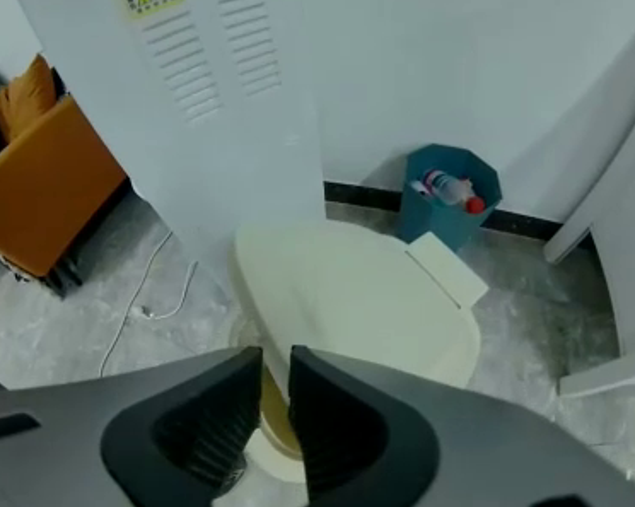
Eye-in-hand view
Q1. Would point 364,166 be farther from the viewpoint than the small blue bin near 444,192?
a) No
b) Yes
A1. b

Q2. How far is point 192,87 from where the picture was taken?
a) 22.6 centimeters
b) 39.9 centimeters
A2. a

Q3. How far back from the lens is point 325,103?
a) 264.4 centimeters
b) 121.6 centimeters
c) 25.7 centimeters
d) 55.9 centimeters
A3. d

